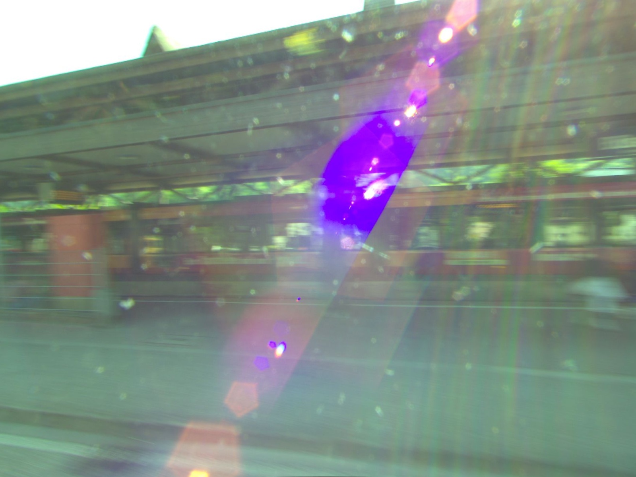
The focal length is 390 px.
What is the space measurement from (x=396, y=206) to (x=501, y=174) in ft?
46.0

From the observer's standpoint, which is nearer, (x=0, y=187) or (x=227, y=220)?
(x=0, y=187)

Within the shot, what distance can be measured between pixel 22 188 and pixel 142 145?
24.3 ft

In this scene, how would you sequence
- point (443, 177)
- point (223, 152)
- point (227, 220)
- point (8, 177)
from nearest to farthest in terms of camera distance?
point (223, 152), point (8, 177), point (227, 220), point (443, 177)

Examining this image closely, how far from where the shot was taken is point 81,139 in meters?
6.60

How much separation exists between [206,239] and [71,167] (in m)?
9.17

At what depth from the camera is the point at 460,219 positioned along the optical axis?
13886 mm

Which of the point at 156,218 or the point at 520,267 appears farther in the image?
the point at 156,218

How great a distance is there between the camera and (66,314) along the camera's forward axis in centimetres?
708

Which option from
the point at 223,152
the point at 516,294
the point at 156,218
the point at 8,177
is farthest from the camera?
the point at 156,218

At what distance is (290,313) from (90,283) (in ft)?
12.7

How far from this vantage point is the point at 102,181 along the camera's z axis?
35.1ft

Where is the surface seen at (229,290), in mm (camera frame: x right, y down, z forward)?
(-3182, 1797, 13992)

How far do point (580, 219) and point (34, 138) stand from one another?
49.1 feet

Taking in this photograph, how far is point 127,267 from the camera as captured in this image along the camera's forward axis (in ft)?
60.1

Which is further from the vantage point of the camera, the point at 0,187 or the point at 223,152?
the point at 0,187

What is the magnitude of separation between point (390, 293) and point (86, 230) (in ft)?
28.0

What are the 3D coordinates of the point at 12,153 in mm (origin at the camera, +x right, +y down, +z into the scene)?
(-5473, -1464, 7095)

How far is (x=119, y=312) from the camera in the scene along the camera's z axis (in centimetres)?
824

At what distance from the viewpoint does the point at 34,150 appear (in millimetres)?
6900

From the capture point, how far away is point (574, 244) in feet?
48.3

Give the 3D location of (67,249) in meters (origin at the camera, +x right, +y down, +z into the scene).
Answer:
(-4.88, 0.21, 7.66)

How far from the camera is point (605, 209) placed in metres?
12.7
